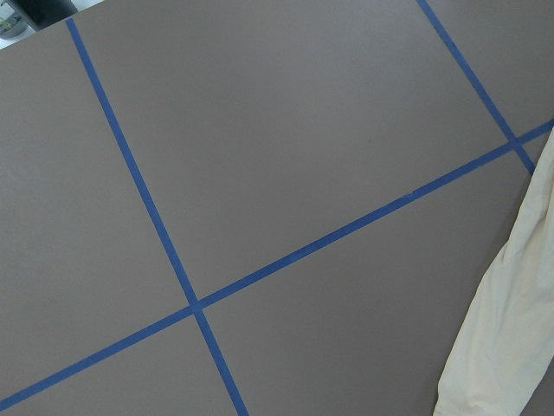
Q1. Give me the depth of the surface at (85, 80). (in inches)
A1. 19.5 inches

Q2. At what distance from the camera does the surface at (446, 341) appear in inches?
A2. 16.5 inches

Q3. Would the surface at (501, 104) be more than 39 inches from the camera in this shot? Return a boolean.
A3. false

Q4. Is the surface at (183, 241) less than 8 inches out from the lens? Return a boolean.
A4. false

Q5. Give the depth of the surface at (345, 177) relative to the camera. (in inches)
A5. 18.0 inches

